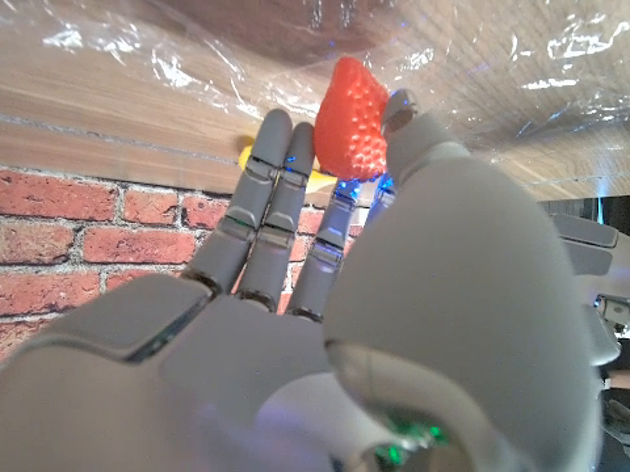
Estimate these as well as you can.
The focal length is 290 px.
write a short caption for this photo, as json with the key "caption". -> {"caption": "a grey robot hand reaching toward a strawberry over a plastic-covered wooden surface"}
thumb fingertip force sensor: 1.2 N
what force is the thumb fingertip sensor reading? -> 1.2 N
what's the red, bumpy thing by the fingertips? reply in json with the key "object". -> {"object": "strawberry"}
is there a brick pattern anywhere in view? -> yes, on the left side
If I'm looking through this camera, how far away is the strawberry at x=351, y=118 (cm)? Roughly is fine. Number only. -> 12
